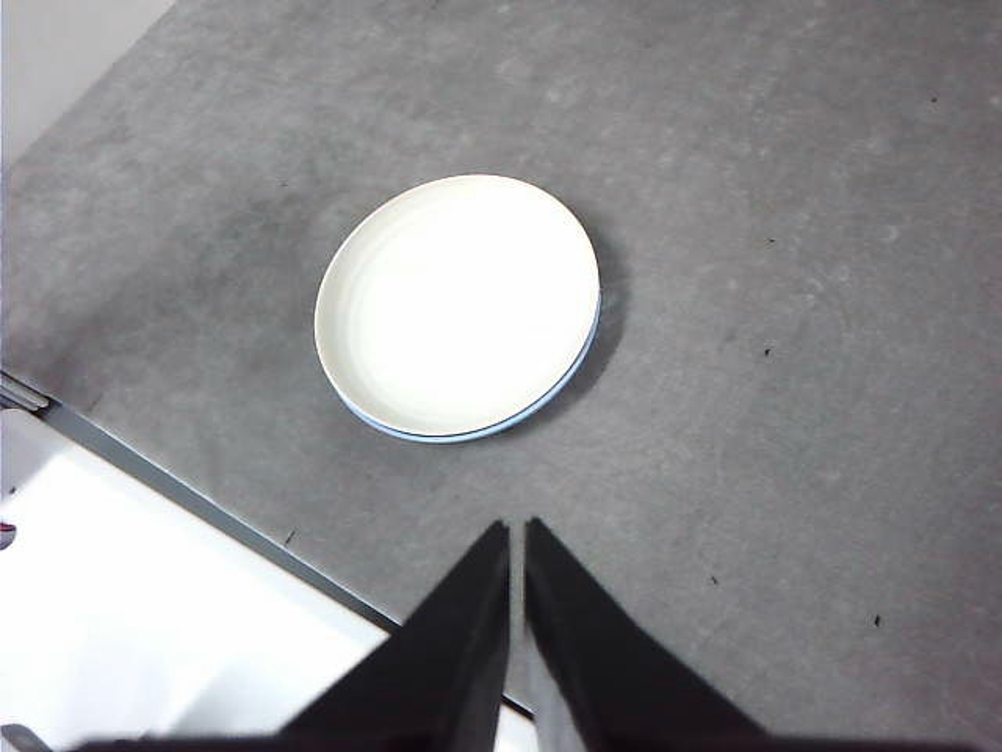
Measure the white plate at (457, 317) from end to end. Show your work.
Physical size ≈ 20.1 cm
Edges: (336, 390), (579, 227)
Apparent size = √((579 - 336)² + (390 - 227)²) = 293 px
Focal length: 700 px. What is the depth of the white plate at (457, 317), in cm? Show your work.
Distance = focal length · physical size / apparent size = 700 · 20.1 / 293 = 48.0 cm
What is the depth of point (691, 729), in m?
0.066
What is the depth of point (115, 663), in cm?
44.7
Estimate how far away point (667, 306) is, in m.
0.477
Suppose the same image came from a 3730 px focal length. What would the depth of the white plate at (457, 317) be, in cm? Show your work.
Distance = focal length · physical size / apparent size = 3730 · 20.1 / 293 = 255.9 cm
